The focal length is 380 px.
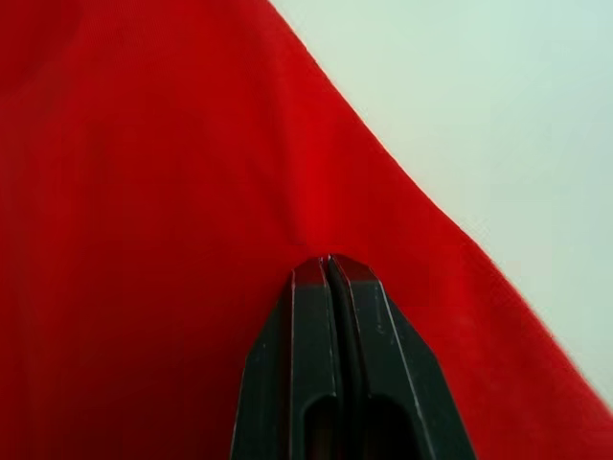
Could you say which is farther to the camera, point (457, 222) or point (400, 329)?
point (457, 222)

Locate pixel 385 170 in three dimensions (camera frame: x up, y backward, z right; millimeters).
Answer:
(16, -107, 22)

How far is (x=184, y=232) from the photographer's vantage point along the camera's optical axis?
0.10 metres

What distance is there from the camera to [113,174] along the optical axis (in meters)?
0.10

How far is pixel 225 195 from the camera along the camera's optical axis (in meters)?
0.10

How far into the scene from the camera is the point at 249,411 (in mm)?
55

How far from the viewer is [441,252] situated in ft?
0.32

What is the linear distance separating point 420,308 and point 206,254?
0.06m

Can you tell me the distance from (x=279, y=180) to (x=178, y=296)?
0.129 feet

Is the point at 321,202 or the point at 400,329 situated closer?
the point at 400,329

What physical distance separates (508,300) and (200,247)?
0.08 meters

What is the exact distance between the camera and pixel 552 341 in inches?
3.40

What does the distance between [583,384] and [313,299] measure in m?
0.07

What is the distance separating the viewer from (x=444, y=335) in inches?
3.54

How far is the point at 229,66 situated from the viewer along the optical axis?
11.1 cm

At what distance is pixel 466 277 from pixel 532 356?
0.02 m

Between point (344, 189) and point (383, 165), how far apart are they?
14mm

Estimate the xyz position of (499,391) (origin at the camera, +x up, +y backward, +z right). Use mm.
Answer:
(-37, -84, 44)

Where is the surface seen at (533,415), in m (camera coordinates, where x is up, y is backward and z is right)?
(-0.041, -0.081, 0.049)

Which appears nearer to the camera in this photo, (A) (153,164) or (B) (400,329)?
(B) (400,329)

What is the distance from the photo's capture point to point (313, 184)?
0.335 ft
